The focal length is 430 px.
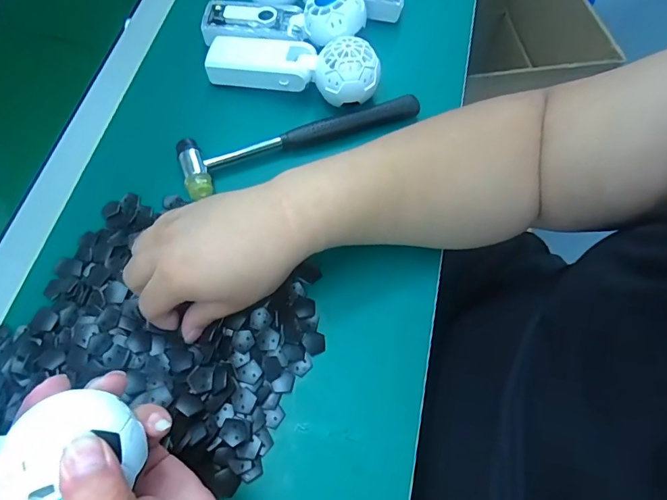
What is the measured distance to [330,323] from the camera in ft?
1.183

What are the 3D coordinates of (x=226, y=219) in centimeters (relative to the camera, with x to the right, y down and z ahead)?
(-7.5, -2.1, 29.7)

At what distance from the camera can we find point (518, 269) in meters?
0.509

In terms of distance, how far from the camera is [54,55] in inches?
39.90

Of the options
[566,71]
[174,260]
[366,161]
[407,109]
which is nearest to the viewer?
[174,260]

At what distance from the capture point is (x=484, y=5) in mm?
958

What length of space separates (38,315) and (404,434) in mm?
309

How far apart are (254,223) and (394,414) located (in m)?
0.181

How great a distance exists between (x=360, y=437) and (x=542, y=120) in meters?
0.274

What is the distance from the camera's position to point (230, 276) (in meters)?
0.288

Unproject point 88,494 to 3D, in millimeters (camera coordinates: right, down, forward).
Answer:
(-97, 97, 164)

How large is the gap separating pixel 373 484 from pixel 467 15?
59.6 centimetres

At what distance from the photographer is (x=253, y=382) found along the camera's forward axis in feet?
1.087

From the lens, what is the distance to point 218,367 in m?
0.330

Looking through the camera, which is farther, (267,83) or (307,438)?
(267,83)

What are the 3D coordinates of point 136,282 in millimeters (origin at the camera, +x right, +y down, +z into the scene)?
(-145, 24, 309)

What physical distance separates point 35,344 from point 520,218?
39.7 cm

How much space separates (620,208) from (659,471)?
0.533 ft

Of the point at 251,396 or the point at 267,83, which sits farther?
the point at 267,83

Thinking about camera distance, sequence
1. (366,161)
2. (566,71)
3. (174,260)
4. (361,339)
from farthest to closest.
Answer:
(566,71)
(361,339)
(366,161)
(174,260)

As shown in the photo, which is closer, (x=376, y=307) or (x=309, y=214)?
(x=309, y=214)

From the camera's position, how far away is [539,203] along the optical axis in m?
0.356

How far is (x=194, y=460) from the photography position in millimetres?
305
